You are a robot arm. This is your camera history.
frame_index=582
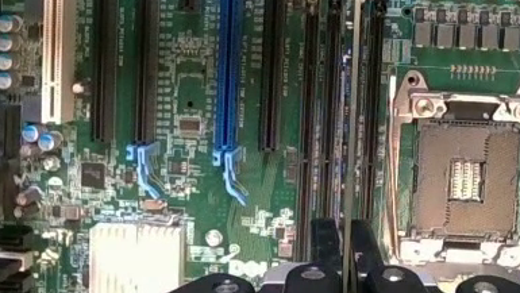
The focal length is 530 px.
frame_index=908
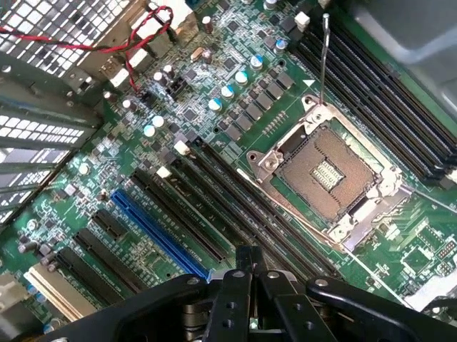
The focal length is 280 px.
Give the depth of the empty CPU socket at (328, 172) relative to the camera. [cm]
Approximately 20.2 centimetres.
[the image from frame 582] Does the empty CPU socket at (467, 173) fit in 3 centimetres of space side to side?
no
